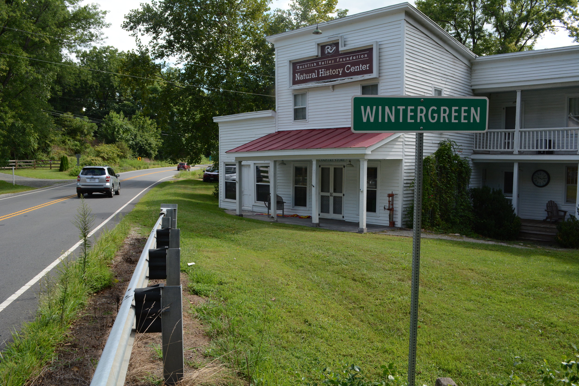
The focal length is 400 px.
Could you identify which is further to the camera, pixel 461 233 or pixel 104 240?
pixel 461 233

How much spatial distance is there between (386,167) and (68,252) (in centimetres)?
1082

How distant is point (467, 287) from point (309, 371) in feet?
12.7

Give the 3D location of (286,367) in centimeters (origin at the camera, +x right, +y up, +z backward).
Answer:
(-3, -168, -387)

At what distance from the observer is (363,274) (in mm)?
7176

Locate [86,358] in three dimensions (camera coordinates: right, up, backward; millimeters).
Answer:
(-1844, -1508, -3646)

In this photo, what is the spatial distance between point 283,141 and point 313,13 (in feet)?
73.9

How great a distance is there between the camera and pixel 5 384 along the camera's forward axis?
2.96 meters

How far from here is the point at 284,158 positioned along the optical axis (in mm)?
14969

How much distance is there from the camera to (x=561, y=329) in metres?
5.00

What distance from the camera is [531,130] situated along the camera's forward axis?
52.2ft

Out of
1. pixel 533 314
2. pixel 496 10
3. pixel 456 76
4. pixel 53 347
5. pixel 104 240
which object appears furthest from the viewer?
pixel 496 10

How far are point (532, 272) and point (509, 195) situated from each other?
498 inches

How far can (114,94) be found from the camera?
7588 cm

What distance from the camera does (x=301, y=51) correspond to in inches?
663

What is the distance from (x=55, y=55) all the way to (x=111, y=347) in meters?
35.1

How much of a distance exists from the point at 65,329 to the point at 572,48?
18.6 metres

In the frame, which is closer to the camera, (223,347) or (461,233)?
(223,347)

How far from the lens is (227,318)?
4691mm

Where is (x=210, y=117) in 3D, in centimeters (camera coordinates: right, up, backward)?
(-574, 551, -2908)

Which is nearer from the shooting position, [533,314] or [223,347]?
[223,347]

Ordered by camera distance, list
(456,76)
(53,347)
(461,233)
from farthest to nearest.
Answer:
(456,76) → (461,233) → (53,347)

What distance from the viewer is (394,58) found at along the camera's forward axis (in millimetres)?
14422
